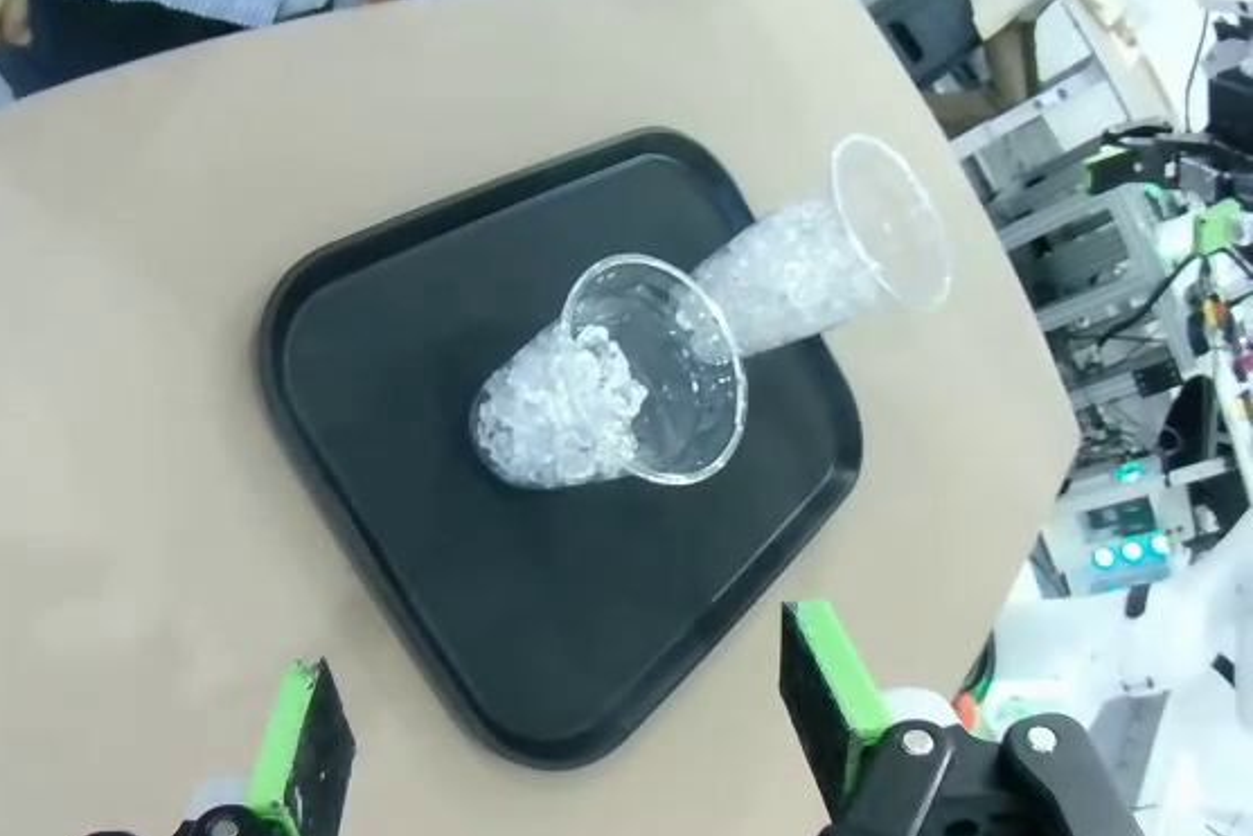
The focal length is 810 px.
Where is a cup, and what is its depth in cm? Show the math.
Location: (654, 345)
Opposite edges: (495, 373), (743, 368)
Apparent size = sqrt((743 - 495)^2 + (373 - 368)^2) = 248 px
Real size ≈ 10.8 cm
Depth = focal length * real size / apparent size = 810 * 10.8 / 248 = 35.3 cm
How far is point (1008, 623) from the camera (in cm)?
78.8
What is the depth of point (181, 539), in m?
0.308
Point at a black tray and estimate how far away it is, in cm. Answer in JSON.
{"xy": [555, 611], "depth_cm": 39.0}
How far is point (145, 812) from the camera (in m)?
0.271
